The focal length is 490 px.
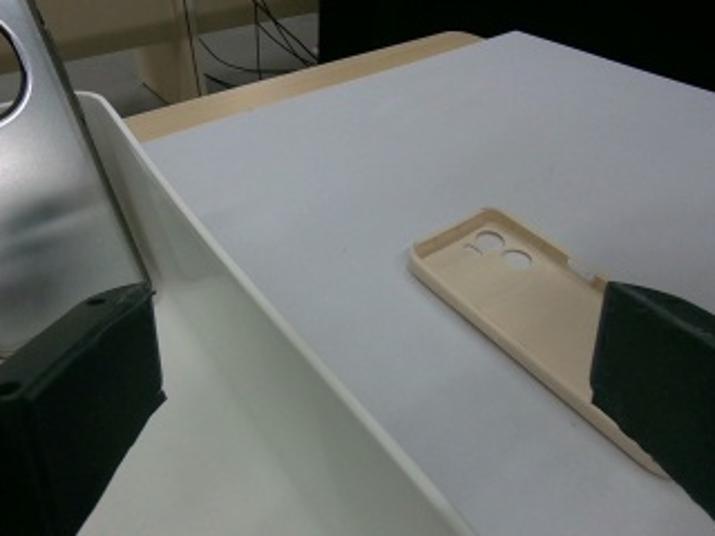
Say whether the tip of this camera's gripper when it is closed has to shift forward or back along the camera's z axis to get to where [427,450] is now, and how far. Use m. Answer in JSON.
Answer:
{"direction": "forward", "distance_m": 0.095}

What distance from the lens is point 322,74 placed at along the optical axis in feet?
1.814

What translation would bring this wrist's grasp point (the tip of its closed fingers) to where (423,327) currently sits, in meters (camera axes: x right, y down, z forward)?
(0.030, 0.024, 0.147)

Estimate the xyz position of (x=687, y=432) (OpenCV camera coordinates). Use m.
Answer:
(0.051, 0.025, 0.077)

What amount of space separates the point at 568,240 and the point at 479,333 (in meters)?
0.112

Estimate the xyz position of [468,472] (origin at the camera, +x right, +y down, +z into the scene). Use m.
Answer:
(0.046, 0.085, 0.203)

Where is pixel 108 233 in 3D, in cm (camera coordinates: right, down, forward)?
(-12.7, -1.8, 24.0)

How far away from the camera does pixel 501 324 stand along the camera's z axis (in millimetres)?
264

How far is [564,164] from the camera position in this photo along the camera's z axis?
1.293 ft

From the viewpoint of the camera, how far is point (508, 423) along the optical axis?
221 millimetres

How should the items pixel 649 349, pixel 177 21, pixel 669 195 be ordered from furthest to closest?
pixel 177 21, pixel 669 195, pixel 649 349

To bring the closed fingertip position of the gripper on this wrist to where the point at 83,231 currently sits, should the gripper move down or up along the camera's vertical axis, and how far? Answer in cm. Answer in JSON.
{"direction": "up", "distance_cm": 2.6}

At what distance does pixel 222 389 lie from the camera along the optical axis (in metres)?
0.220

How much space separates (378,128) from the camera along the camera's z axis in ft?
1.388

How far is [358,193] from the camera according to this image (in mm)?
351

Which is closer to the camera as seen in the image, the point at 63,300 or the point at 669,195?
the point at 63,300

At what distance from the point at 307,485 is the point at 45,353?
0.132 m

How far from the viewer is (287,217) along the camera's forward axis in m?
0.324

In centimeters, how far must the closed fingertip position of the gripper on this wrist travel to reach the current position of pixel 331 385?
2.4

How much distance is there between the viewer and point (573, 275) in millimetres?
299

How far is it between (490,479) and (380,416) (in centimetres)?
5.2

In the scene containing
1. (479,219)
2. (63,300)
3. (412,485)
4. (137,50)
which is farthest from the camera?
(137,50)

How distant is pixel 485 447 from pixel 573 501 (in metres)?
0.038

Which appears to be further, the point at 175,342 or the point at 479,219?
the point at 479,219

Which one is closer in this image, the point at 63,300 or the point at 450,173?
the point at 63,300

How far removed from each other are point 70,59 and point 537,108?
1456 millimetres
